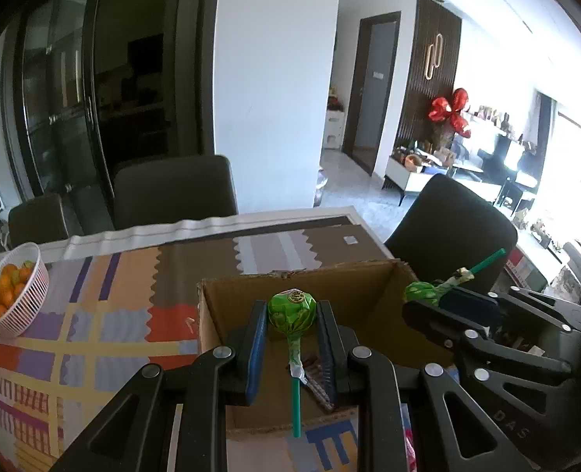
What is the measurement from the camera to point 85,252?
429mm

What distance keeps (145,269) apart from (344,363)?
463 millimetres

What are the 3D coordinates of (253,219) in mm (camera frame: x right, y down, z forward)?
(-90, -40, 572)

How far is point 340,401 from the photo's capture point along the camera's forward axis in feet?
0.206

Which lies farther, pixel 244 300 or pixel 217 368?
pixel 244 300

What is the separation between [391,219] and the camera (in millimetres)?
2028

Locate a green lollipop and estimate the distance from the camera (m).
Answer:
(292, 309), 0.108 m

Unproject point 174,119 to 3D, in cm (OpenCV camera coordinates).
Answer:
(-70.2, -71.3, 121.4)

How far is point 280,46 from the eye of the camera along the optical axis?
2.934 feet

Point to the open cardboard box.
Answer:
(210, 321)

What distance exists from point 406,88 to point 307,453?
258.7cm

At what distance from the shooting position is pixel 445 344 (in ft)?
0.301

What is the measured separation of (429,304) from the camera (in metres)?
0.111

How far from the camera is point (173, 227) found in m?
0.525

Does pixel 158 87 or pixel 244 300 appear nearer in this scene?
pixel 244 300

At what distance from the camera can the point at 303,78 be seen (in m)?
1.031

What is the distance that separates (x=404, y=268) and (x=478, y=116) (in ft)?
10.139

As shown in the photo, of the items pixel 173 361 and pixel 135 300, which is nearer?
pixel 173 361

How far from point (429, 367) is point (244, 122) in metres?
1.251
